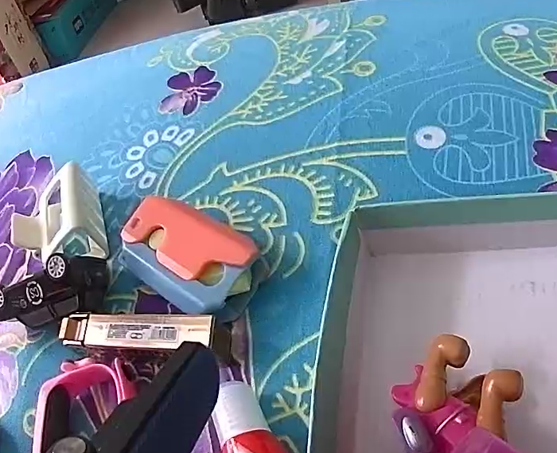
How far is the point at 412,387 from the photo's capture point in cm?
15.0

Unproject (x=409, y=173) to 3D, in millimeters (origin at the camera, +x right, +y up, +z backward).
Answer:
(61, 25, -221)

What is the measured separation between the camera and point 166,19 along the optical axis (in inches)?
55.38

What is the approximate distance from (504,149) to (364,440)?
0.148 meters

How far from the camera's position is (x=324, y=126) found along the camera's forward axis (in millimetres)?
253

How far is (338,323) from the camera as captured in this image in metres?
0.167

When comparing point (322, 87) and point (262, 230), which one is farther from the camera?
point (322, 87)

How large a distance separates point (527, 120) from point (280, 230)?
134 millimetres

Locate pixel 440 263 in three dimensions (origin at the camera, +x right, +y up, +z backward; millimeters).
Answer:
(65, -16, -189)

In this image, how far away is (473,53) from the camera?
0.253m

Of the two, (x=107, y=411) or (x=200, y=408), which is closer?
(x=200, y=408)

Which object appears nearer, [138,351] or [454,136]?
[138,351]

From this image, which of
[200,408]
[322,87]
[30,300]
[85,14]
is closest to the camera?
[200,408]

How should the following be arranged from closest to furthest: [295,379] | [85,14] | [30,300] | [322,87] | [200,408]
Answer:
[200,408] → [295,379] → [30,300] → [322,87] → [85,14]

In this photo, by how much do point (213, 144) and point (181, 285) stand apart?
3.74 inches

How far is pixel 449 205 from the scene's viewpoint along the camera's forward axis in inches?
6.77

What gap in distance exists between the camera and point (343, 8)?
1.042 feet

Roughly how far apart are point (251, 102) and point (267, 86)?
15 mm

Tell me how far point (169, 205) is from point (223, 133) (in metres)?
0.065

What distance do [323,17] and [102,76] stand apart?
0.185 metres

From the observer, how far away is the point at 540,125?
0.698ft

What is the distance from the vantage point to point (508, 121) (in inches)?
8.65

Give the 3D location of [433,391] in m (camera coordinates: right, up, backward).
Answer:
(0.046, -0.052, -0.140)
